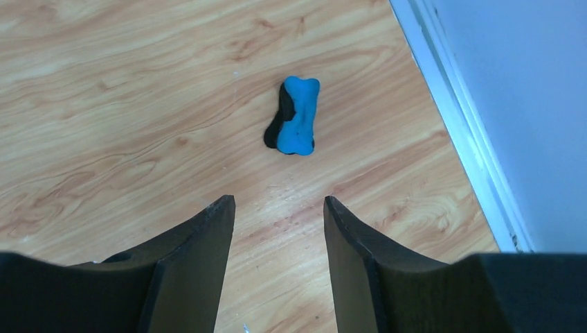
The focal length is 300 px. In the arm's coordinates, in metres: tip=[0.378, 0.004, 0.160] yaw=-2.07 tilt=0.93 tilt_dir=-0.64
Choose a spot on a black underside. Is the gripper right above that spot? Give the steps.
Black underside: at (273, 133)
Going straight down, the gripper lands at: (257, 192)
Offset right in the image ≈ 0.015 m
Offset up in the image ≈ 0.056 m
Image right, in the arm's axes = (cos(yaw), sin(yaw)) = (cos(-2.07), sin(-2.07)) = (-0.479, -0.878)
Image up, in the arm's axes = (-sin(yaw), cos(yaw)) = (0.878, -0.479)
Move = offset right × image right + offset up × image up = 0.015 × (-0.479, -0.878) + 0.056 × (0.878, -0.479) = (0.042, -0.040) m
New position = tip + move = (0.378, 0.004) + (0.042, -0.040) = (0.420, -0.036) m
Distance to move = √(0.042² + (-0.040)²) = 0.058 m
Lined up (within 0.02 m)? 0.058 ≥ 0.02, so no
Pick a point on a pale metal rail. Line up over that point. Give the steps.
Pale metal rail: at (457, 132)
Going straight down, the gripper lands at: (257, 192)
Offset right in the image ≈ 0.235 m
Offset up in the image ≈ 0.069 m
Image right, in the arm's axes = (cos(yaw), sin(yaw)) = (cos(-2.07), sin(-2.07)) = (-0.479, -0.878)
Image up, in the arm's axes = (-sin(yaw), cos(yaw)) = (0.878, -0.479)
Move = offset right × image right + offset up × image up = 0.235 × (-0.479, -0.878) + 0.069 × (0.878, -0.479) = (-0.052, -0.239) m
New position = tip + move = (0.378, 0.004) + (-0.052, -0.239) = (0.326, -0.235) m
Distance to move = √((-0.052)² + (-0.239)²) = 0.245 m
Lined up already (within 0.02 m)? 0.245 ≥ 0.02, so no
